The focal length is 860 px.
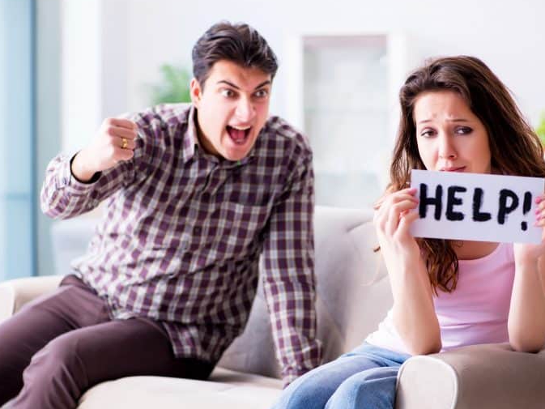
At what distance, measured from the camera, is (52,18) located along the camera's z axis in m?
4.37

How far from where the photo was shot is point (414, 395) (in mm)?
1274

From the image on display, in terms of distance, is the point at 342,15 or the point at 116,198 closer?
the point at 116,198

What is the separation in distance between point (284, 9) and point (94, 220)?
331cm

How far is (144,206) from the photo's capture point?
6.85 feet

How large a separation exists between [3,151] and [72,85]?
0.79 m

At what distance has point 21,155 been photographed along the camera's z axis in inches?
162

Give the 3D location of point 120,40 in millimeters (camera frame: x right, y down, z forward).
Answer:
(-944, -1015, 5372)

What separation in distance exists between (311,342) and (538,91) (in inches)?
153

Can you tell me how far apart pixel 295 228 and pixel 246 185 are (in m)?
0.16

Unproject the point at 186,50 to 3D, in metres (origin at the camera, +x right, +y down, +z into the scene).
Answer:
(-0.57, -1.03, 5.77)

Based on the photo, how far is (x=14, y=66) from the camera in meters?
4.04

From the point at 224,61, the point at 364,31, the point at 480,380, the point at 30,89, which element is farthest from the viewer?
the point at 364,31

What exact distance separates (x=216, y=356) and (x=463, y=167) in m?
0.92

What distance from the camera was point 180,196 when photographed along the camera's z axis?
6.82 ft

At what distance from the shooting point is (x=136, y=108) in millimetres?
5631

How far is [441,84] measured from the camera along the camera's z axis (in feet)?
5.08

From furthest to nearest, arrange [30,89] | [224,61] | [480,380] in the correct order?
[30,89] > [224,61] > [480,380]

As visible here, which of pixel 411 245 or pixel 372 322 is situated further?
pixel 372 322

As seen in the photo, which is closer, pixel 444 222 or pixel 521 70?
pixel 444 222

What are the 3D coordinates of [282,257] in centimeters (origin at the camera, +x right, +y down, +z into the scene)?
(2, 13, 210)

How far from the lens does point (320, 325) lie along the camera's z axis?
2.20m

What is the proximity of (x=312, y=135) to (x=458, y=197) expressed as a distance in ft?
14.2
